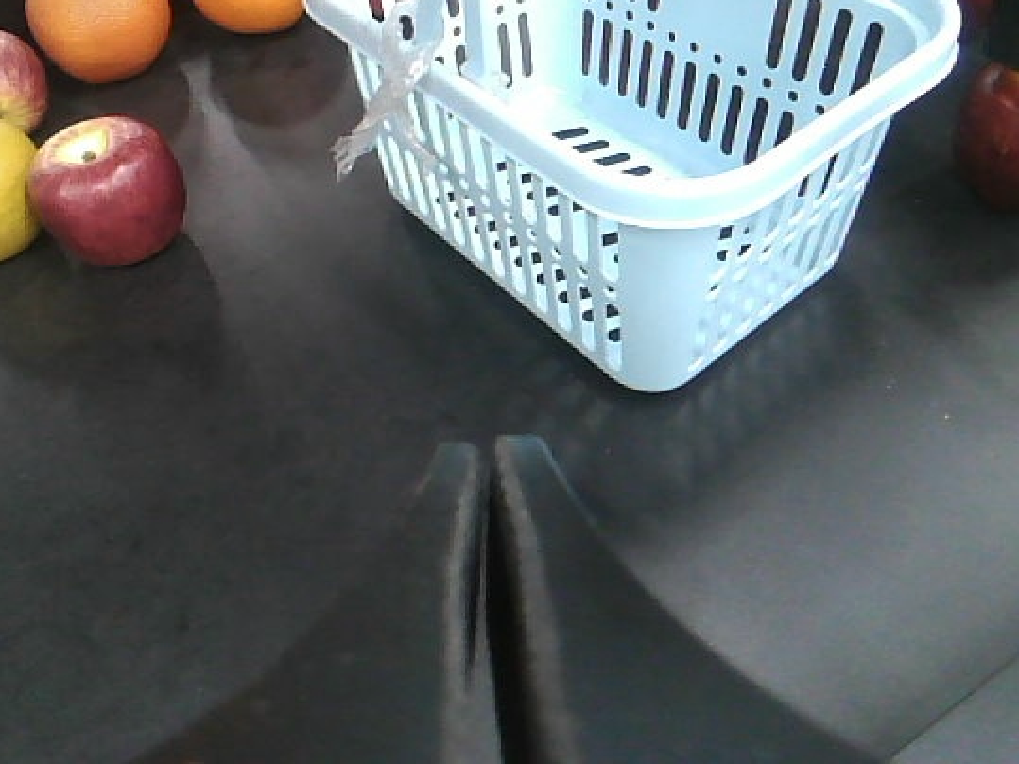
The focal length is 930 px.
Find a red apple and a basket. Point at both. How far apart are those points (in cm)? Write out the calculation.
Red apple: pixel (104, 178), depth ~ 49.8 cm
Basket: pixel (634, 82), depth ~ 56.1 cm
Offset in the image plane ~ 29.9 cm
Depth offset = 56.1 - 49.8 = 6.3 cm
Total distance = sqrt(offset in the image plane**2 + depth offset**2) = sqrt(29.9**2 + 6.3**2) = 30.6 cm
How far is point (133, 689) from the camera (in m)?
0.371
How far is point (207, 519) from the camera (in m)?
0.421
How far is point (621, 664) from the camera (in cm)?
6.9
